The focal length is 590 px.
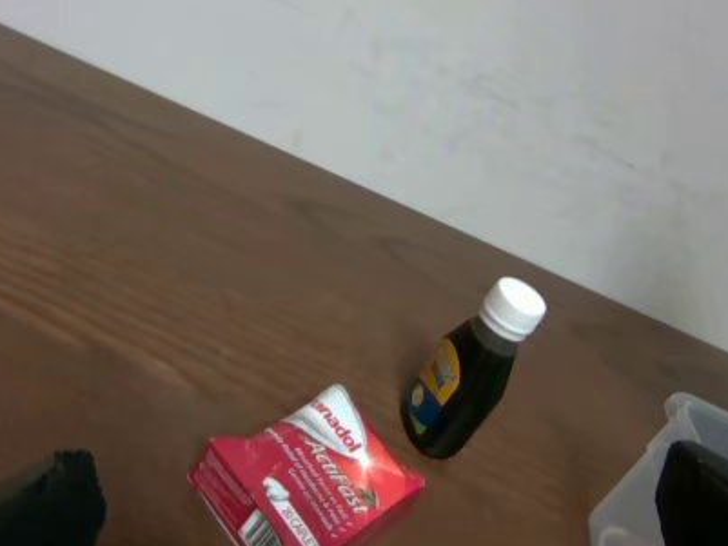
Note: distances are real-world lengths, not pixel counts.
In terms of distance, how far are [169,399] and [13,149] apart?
9.59 inches

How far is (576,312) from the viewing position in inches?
23.23

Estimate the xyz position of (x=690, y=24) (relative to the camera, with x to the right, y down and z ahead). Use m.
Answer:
(0.286, -0.218, 0.509)

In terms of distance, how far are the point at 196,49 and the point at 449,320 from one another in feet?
1.153

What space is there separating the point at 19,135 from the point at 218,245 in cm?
17.2

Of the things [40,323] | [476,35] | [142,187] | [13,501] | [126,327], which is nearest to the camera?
[13,501]

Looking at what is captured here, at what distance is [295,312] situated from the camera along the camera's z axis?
0.404 meters

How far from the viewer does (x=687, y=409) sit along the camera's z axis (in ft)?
1.011

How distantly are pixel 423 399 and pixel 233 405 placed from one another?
0.109 m

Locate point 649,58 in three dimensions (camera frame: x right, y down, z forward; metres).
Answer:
(0.258, -0.193, 0.527)

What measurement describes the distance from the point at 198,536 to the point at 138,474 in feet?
0.129

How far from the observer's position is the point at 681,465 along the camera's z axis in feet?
0.291

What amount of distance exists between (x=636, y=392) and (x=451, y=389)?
26.8cm

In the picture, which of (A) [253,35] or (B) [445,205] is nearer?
(A) [253,35]

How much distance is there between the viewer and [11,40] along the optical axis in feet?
1.809

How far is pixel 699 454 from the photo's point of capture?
0.281 feet

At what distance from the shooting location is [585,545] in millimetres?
344

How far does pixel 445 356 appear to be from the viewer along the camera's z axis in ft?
1.087

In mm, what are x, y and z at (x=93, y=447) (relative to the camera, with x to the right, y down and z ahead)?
(-123, 79, 267)

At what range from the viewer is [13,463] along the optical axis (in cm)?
24.6

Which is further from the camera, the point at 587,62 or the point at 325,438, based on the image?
the point at 587,62

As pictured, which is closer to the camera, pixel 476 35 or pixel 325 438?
pixel 325 438

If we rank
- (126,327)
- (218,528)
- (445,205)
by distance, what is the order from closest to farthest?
(218,528) → (126,327) → (445,205)
